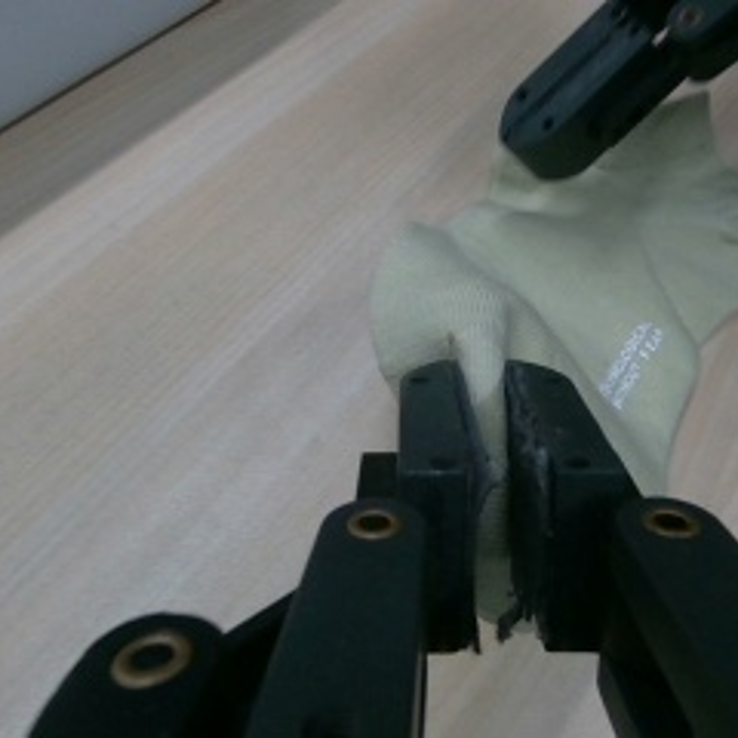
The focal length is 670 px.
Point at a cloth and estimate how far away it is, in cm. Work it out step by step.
Location: (582, 278)
Opposite edges: (479, 202), (669, 456)
Size in the image = sqrt((669 - 479)^2 + (456 - 202)^2) = 317 px
Actual size: about 9.1 cm
Depth = focal length * actual size / size in the image = 670 * 9.1 / 317 = 19.2 cm
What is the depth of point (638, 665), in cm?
6.6
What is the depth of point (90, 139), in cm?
20.1
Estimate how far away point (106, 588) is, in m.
0.14
